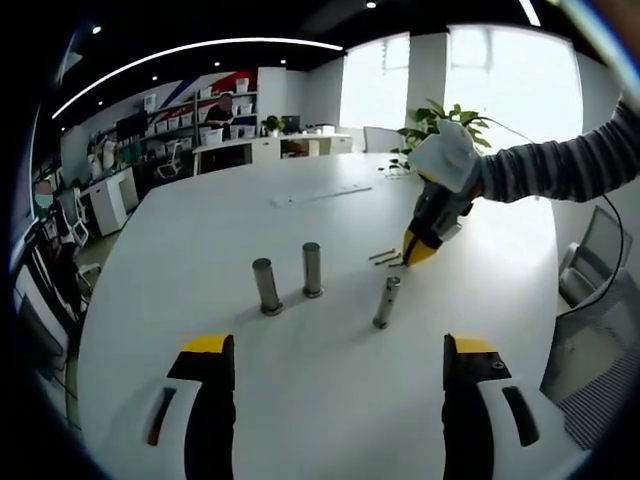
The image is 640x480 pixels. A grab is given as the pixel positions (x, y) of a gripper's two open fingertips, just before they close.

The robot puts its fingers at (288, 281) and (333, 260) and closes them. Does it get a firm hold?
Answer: Yes

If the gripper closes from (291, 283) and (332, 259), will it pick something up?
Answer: Yes

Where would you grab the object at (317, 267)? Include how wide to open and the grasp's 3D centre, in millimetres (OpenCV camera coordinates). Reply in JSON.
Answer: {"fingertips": [[294, 270], [329, 269]], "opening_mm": 40, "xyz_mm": [-24, 28, 235]}

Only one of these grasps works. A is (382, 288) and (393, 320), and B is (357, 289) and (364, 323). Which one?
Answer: A

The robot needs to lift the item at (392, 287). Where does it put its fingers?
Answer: [[370, 298], [404, 308]]

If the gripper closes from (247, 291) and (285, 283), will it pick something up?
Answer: Yes

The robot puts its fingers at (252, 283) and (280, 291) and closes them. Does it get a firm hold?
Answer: Yes

